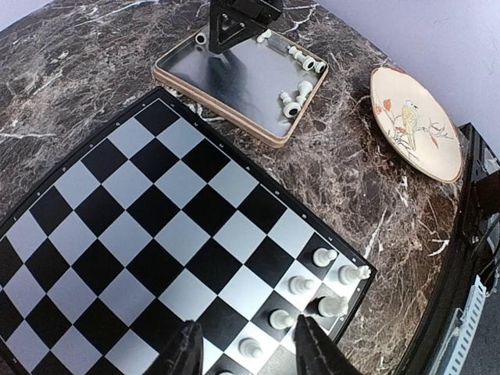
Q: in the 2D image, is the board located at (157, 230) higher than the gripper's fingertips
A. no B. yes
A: B
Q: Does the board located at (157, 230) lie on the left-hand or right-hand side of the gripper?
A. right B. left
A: B
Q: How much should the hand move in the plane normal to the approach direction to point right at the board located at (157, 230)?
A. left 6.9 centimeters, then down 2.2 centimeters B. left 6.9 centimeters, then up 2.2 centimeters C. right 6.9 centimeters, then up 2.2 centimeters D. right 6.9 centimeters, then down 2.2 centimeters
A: A
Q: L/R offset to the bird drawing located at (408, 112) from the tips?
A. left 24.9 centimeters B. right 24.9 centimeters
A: B
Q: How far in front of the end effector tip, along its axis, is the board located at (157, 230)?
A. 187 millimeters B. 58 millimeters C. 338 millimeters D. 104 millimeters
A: D
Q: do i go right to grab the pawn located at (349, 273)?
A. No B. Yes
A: B
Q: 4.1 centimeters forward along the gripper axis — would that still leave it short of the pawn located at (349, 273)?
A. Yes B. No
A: A
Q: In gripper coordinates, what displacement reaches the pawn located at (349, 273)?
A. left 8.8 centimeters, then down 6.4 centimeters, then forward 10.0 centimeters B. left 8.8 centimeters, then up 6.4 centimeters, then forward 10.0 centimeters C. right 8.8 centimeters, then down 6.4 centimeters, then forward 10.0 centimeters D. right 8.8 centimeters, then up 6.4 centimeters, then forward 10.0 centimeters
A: C
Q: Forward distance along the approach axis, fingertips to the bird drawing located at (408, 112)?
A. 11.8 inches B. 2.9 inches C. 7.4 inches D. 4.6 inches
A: A
